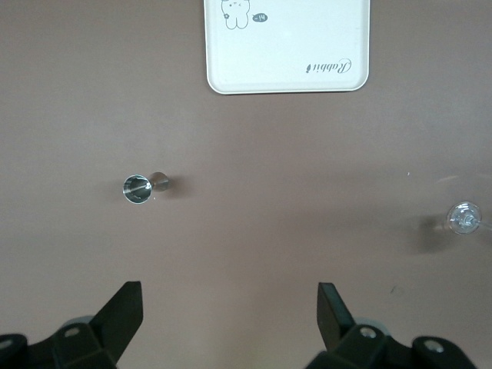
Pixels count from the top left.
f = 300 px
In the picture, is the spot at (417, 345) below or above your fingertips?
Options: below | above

below

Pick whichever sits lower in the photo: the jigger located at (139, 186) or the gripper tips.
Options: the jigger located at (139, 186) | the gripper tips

the gripper tips

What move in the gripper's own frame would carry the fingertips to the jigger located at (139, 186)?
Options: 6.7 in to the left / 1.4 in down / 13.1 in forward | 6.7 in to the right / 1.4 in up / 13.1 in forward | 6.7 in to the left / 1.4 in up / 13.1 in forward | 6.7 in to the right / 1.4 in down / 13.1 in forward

6.7 in to the left / 1.4 in up / 13.1 in forward

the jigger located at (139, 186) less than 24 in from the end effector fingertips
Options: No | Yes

Yes

